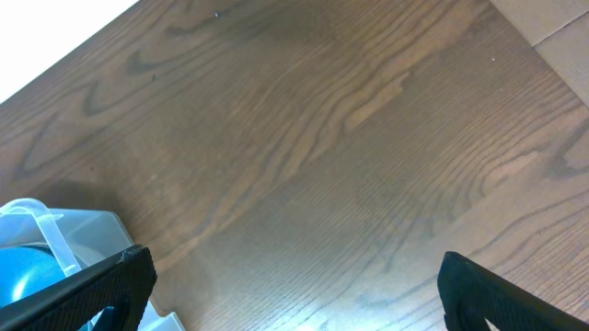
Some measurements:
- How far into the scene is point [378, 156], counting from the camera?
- The camera is 40.8 centimetres from point [378, 156].
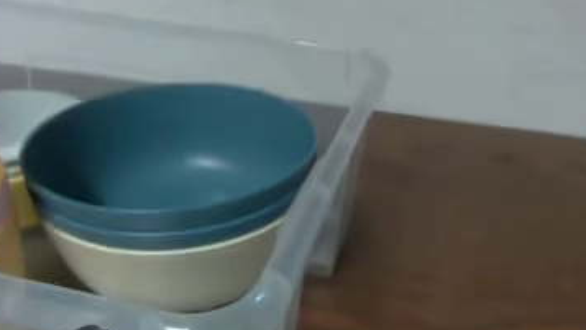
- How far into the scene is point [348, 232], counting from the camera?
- The camera is 41.9 centimetres from point [348, 232].
